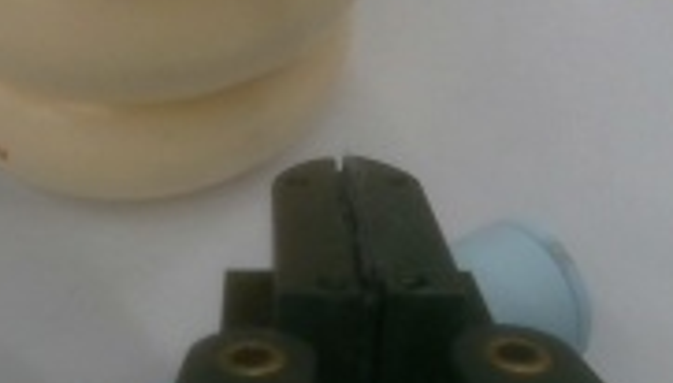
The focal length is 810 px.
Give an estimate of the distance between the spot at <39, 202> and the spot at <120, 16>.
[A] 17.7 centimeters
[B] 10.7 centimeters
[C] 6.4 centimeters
C
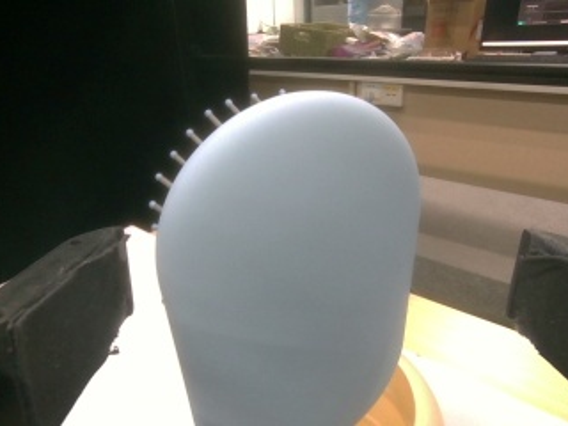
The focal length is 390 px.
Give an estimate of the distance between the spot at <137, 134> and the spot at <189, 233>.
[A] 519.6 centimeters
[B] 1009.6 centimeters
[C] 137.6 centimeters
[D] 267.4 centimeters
C
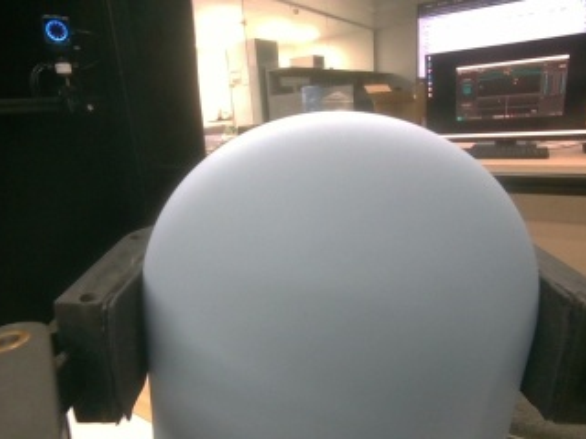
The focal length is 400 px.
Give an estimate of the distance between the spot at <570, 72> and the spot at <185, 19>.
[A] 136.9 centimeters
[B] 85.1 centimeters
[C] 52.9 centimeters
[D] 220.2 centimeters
A
